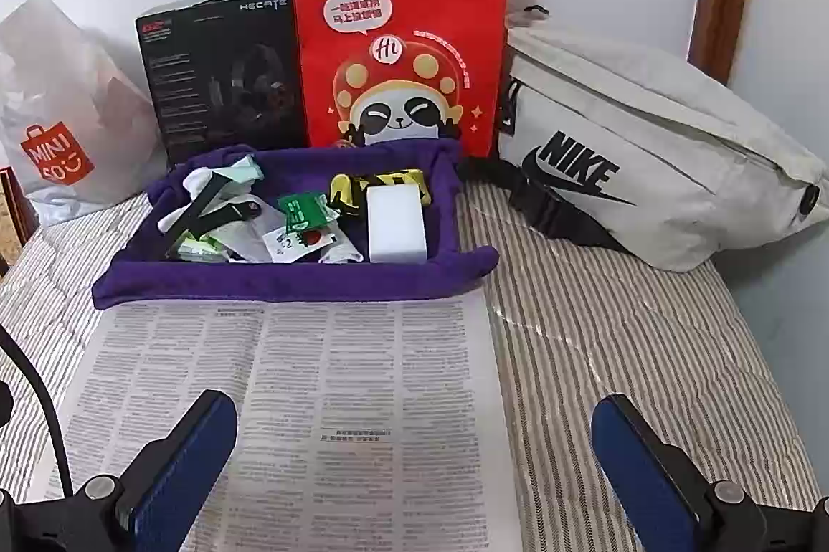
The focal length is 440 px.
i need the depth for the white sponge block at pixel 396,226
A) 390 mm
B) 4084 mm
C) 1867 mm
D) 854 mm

A)

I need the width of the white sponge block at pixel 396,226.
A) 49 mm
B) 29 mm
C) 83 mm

A)

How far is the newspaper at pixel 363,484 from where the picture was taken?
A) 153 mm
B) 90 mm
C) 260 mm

C)

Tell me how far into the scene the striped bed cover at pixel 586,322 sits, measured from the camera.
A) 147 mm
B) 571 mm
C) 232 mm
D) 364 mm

D)

